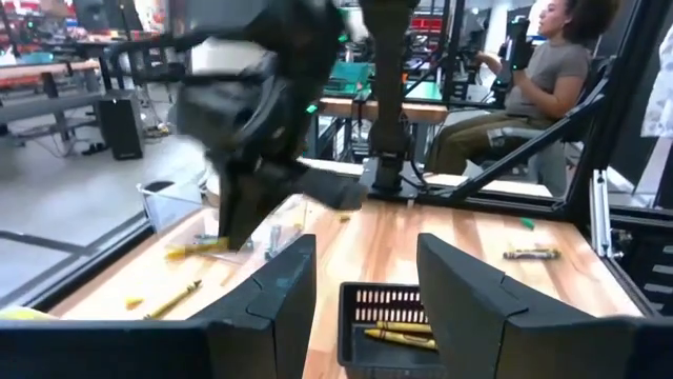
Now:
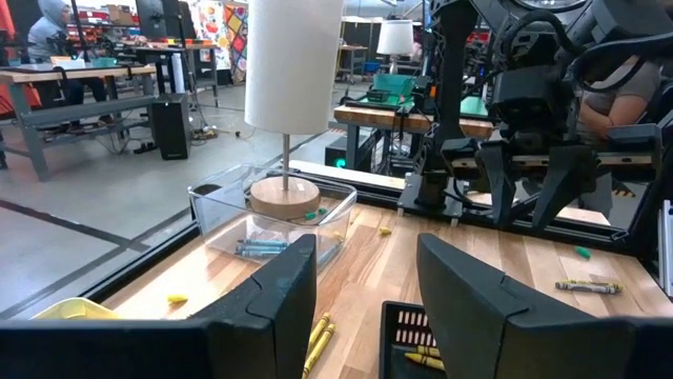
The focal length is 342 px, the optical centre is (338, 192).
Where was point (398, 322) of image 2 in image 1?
[356, 301]
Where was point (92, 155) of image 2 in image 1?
[33, 160]
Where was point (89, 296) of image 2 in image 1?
[34, 305]
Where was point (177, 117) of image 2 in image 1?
[127, 114]
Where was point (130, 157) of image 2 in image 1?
[78, 159]
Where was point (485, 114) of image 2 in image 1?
[439, 98]
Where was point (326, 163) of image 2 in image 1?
hidden
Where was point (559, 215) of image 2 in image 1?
[506, 190]
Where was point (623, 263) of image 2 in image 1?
[561, 230]
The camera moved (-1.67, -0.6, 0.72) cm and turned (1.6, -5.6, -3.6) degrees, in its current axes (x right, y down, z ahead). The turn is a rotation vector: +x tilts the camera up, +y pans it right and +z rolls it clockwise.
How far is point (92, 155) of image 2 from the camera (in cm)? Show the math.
Match in image 1: (33, 160)
Lens distortion: small
With the camera's turn undone = (33, 160) rotated by (-1.6, 5.6, 3.6) degrees = (91, 155)
Disparity in x = 91 - 92 = -1 px, too small to triangulate
Estimated depth ≈ 351.9 cm
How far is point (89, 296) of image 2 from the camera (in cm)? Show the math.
Match in image 1: (34, 305)
Lens distortion: small
With the camera's turn undone = (34, 305) rotated by (-1.6, 5.6, 3.6) degrees = (81, 289)
Disparity in x = 81 - 89 = -8 px, too small to triangulate
Estimated depth ≈ 42.7 cm
